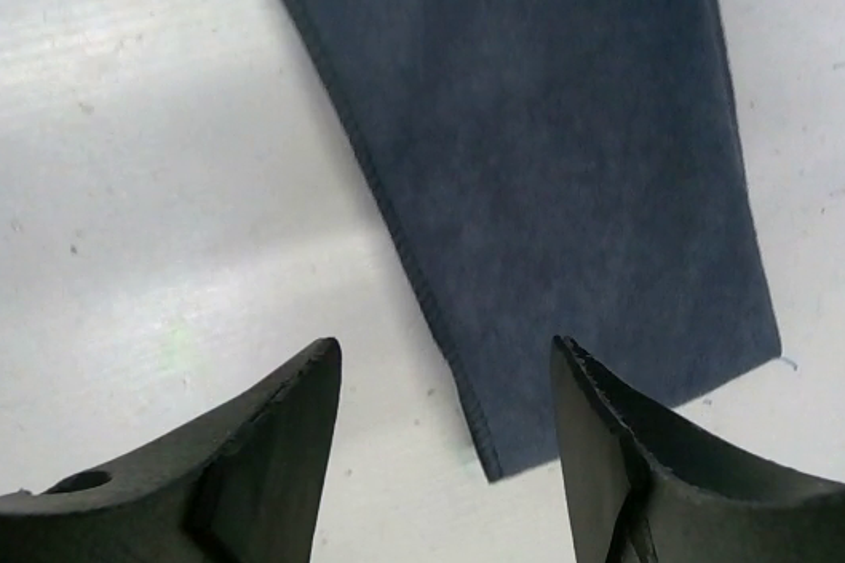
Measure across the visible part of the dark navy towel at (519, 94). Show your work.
Physical span ≈ 15.1 cm
Opposite edges: (362, 165), (715, 8)
Apparent span = sqrt((715 - 362)^2 + (165 - 8)^2) = 386 px
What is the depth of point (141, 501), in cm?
6.0
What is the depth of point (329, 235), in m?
0.236
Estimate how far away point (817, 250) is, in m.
0.299
